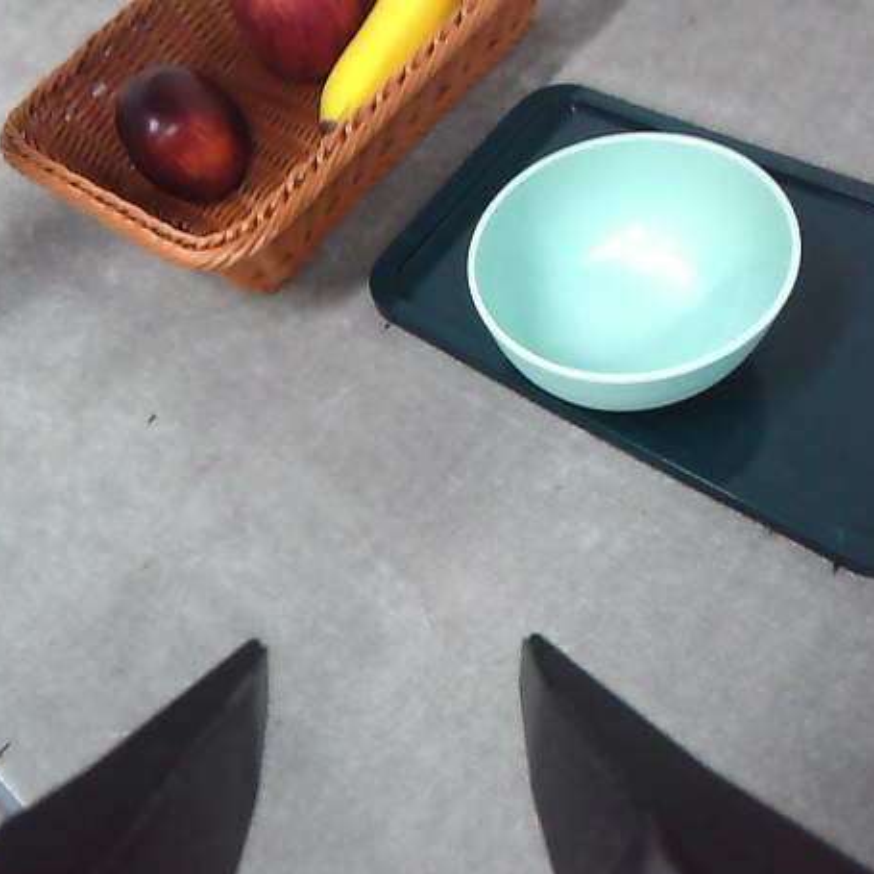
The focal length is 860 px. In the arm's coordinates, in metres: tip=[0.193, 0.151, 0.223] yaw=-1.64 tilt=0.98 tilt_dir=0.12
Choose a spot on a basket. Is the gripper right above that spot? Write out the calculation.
Basket: pixel (242, 239)
Spot straight below the gripper: (551, 872)
Error right in the picture: about -0.099 m
Error up in the picture: about 0.239 m
Picture right, in the arm's axes = (cos(yaw), sin(yaw)) = (cos(-1.64), sin(-1.64)) = (-0.069, -0.998)
Picture up, in the arm's axes = (-sin(yaw), cos(yaw)) = (0.998, -0.069)
Move = error right * picture right + error up * picture up = -0.099 * (-0.069, -0.998) + 0.239 * (0.998, -0.069) = (0.245, 0.082) m
Target = tip + move = (0.193, 0.151) + (0.245, 0.082) = (0.438, 0.233) m
Distance to move = sqrt(0.245^2 + 0.082^2) = 0.258 m
Lined up (within 0.02 m)? 0.258 >= 0.02, so no
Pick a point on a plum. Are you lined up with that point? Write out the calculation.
Plum: pixel (185, 129)
Spot straight below the gripper: (551, 872)
Error right in the picture: about -0.138 m
Error up in the picture: about 0.327 m
Picture right, in the arm's axes = (cos(yaw), sin(yaw)) = (cos(-1.64), sin(-1.64)) = (-0.069, -0.998)
Picture up, in the arm's axes = (-sin(yaw), cos(yaw)) = (0.998, -0.069)
Move = error right * picture right + error up * picture up = -0.138 * (-0.069, -0.998) + 0.327 * (0.998, -0.069) = (0.336, 0.115) m
Target = tip + move = (0.193, 0.151) + (0.336, 0.115) = (0.529, 0.266) m
Distance to move = sqrt(0.336^2 + 0.115^2) = 0.355 m
Lined up (within 0.02 m)? 0.355 >= 0.02, so no
